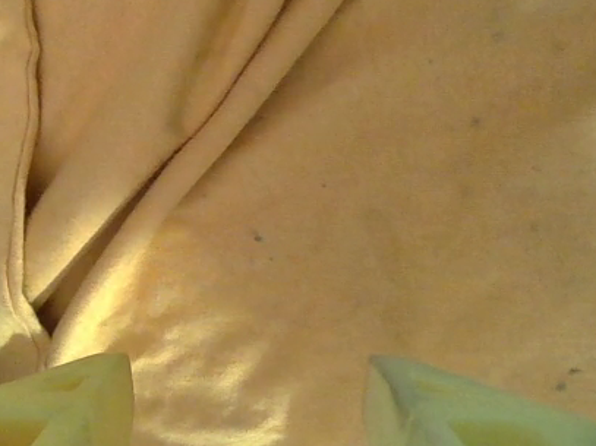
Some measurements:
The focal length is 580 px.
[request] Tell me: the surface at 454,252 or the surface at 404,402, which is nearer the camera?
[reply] The surface at 404,402 is nearer the lens.
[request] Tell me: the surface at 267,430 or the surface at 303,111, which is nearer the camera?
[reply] The surface at 303,111 is nearer the lens.
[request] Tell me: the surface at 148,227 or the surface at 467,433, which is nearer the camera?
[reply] The surface at 467,433 is nearer the lens.
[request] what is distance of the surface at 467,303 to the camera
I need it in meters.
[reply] Around 0.176 m.
